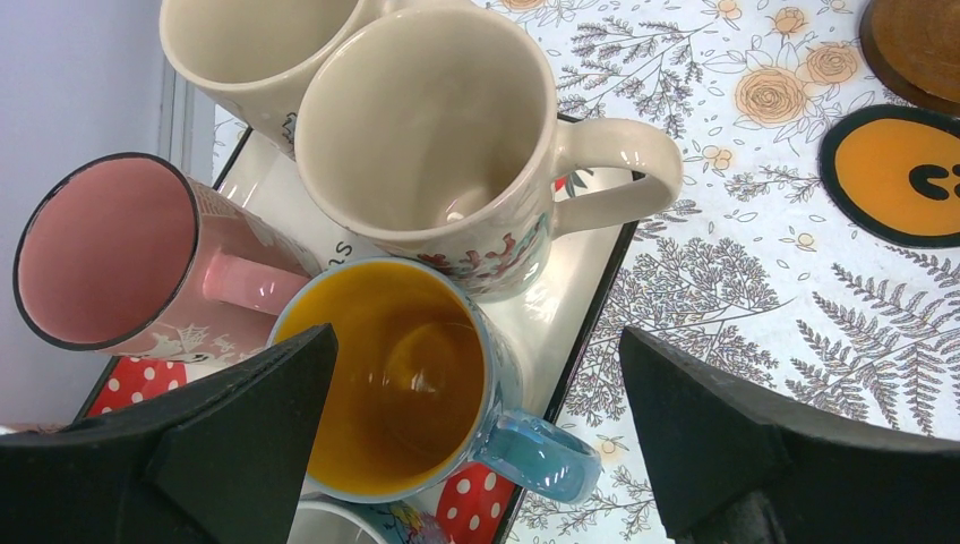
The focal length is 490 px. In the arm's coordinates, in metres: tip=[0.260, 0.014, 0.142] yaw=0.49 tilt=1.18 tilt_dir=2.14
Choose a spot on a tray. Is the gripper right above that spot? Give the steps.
Tray: at (545, 317)
Spot straight below the gripper: (487, 349)
Offset right in the picture: about 0.016 m
Offset up in the picture: about 0.034 m
Picture right, in the arm's axes = (cos(yaw), sin(yaw)) = (cos(0.49), sin(0.49)) = (0.882, 0.471)
Picture up, in the arm's axes = (-sin(yaw), cos(yaw)) = (-0.471, 0.882)
Move = offset right * picture right + offset up * picture up = 0.016 * (0.882, 0.471) + 0.034 * (-0.471, 0.882) = (-0.002, 0.038) m
Goal = tip + move = (0.260, 0.014) + (-0.002, 0.038) = (0.258, 0.052) m
Length of the move = sqrt((-0.002)^2 + 0.038^2) = 0.038 m
Lined up (within 0.02 m)? 0.038 >= 0.02, so no
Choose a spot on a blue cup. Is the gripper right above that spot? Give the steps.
Blue cup: at (401, 435)
Spot straight below the gripper: (487, 349)
Offset right in the picture: about -0.064 m
Offset up in the picture: about -0.031 m
Picture right, in the arm's axes = (cos(yaw), sin(yaw)) = (cos(0.49), sin(0.49)) = (0.882, 0.471)
Picture up, in the arm's axes = (-sin(yaw), cos(yaw)) = (-0.471, 0.882)
Move = offset right * picture right + offset up * picture up = -0.064 * (0.882, 0.471) + (-0.031) * (-0.471, 0.882) = (-0.042, -0.057) m
Goal = tip + move = (0.260, 0.014) + (-0.042, -0.057) = (0.218, -0.043) m
Length of the move = sqrt((-0.042)^2 + (-0.057)^2) = 0.071 m
Lined up (within 0.02 m)? 0.071 >= 0.02, so no
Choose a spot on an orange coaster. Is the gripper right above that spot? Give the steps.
Orange coaster: at (891, 146)
Spot straight below the gripper: (487, 349)
Offset right in the picture: about 0.212 m
Offset up in the picture: about 0.125 m
Picture right, in the arm's axes = (cos(yaw), sin(yaw)) = (cos(0.49), sin(0.49)) = (0.882, 0.471)
Picture up, in the arm's axes = (-sin(yaw), cos(yaw)) = (-0.471, 0.882)
Move = offset right * picture right + offset up * picture up = 0.212 * (0.882, 0.471) + 0.125 * (-0.471, 0.882) = (0.128, 0.210) m
Goal = tip + move = (0.260, 0.014) + (0.128, 0.210) = (0.388, 0.224) m
Length of the move = sqrt(0.128^2 + 0.210^2) = 0.246 m
Lined up (within 0.02 m)? 0.246 >= 0.02, so no
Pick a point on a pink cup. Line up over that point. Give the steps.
Pink cup: at (142, 249)
Spot straight below the gripper: (487, 349)
Offset right in the picture: about -0.176 m
Offset up in the picture: about 0.055 m
Picture right, in the arm's axes = (cos(yaw), sin(yaw)) = (cos(0.49), sin(0.49)) = (0.882, 0.471)
Picture up, in the arm's axes = (-sin(yaw), cos(yaw)) = (-0.471, 0.882)
Move = offset right * picture right + offset up * picture up = -0.176 * (0.882, 0.471) + 0.055 * (-0.471, 0.882) = (-0.181, -0.034) m
Goal = tip + move = (0.260, 0.014) + (-0.181, -0.034) = (0.079, -0.020) m
Length of the move = sqrt((-0.181)^2 + (-0.034)^2) = 0.184 m
Lined up before moving (within 0.02 m)? 0.184 >= 0.02, so no
